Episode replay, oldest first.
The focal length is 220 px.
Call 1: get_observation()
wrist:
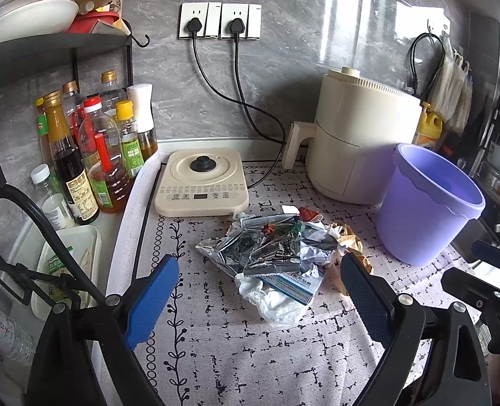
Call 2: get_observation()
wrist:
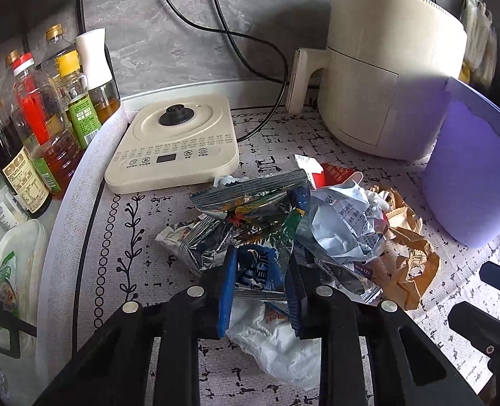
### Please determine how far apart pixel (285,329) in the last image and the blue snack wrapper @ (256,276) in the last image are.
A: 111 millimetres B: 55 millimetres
B: 55 millimetres

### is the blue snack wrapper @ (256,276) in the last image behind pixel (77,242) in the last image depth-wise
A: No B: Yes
A: No

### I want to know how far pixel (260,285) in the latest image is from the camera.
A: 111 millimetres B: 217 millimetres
A: 111 millimetres

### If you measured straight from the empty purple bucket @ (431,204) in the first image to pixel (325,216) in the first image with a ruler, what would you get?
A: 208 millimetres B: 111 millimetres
A: 208 millimetres

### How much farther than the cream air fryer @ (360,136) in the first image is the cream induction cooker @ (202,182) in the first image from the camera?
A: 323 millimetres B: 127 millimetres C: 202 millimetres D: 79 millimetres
D: 79 millimetres

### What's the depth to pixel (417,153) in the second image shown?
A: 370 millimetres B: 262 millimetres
B: 262 millimetres

